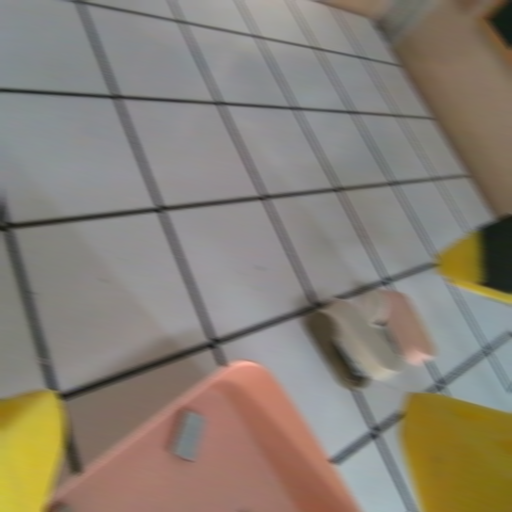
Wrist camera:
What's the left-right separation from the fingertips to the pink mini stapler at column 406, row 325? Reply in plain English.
Probably 14 cm right.
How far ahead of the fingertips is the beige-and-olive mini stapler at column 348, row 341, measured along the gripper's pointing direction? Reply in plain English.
17 cm or so.
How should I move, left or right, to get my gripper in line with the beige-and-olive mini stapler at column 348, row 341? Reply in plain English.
I'm going with right.
